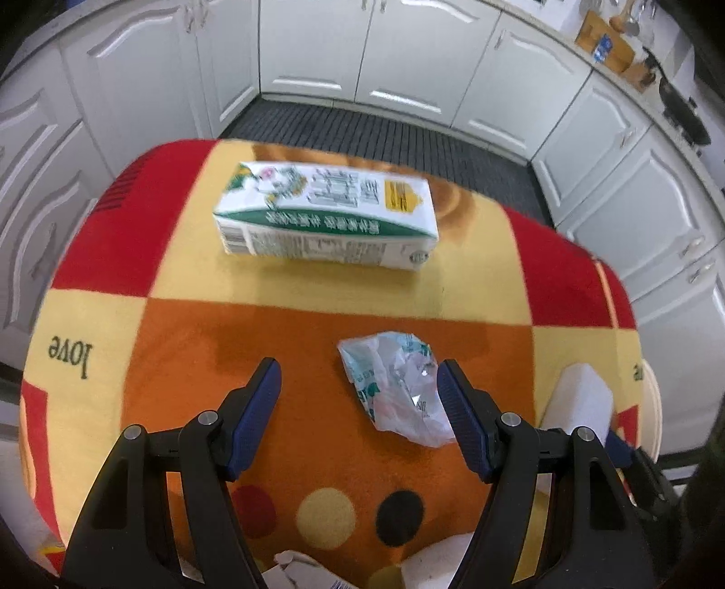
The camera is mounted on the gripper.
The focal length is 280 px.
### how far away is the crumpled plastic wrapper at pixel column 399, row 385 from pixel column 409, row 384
A string stretched from pixel column 409, row 384 to the crumpled plastic wrapper at pixel column 399, row 385 would measure 0.5 cm.

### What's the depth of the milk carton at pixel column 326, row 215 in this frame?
Judging by eye, the milk carton at pixel column 326, row 215 is 12.8 cm from the camera.

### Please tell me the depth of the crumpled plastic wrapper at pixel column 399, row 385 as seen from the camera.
Along the camera's viewing axis, the crumpled plastic wrapper at pixel column 399, row 385 is 12.0 cm out.

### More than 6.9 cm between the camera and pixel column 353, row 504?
yep

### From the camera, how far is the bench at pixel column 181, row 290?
The range from the camera to the bench at pixel column 181, row 290 is 14.1 cm.

